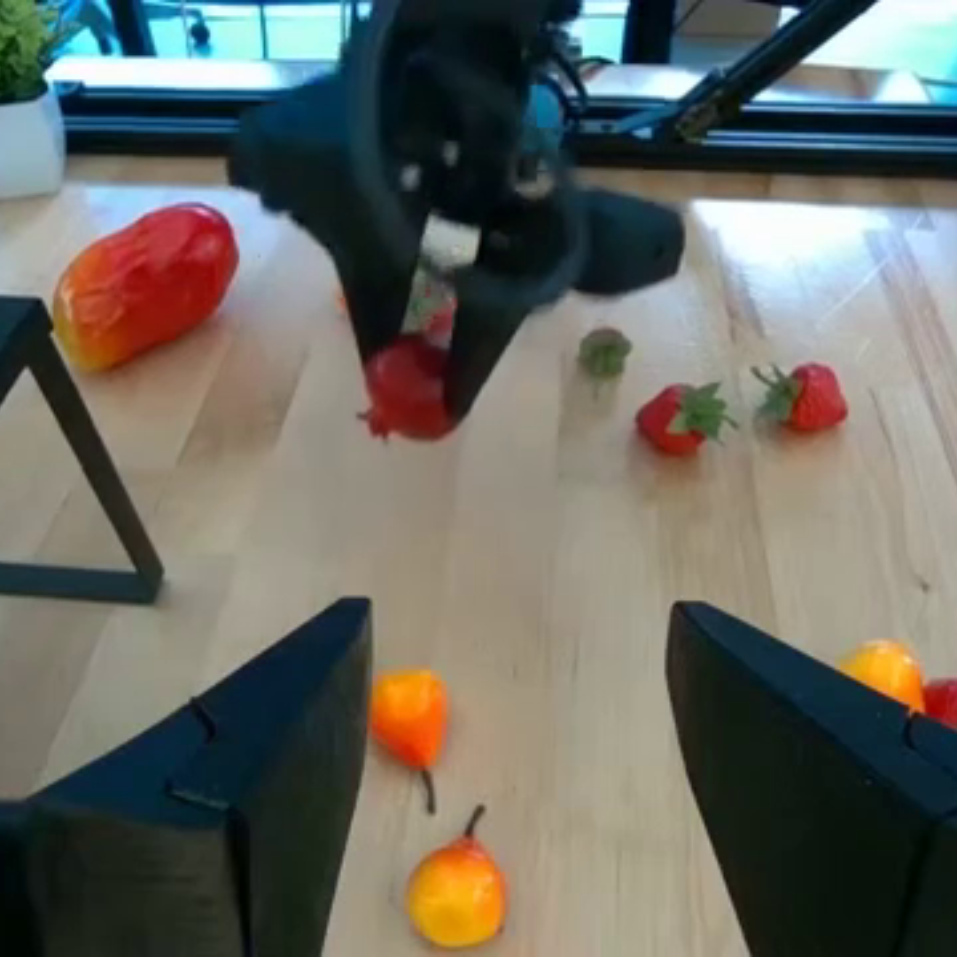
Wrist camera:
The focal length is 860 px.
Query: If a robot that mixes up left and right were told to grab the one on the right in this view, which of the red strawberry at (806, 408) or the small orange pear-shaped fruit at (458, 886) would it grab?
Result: the small orange pear-shaped fruit
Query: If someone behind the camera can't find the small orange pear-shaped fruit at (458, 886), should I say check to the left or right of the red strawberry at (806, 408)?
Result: left
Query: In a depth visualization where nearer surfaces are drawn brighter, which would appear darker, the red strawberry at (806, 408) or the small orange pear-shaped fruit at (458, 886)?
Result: the red strawberry
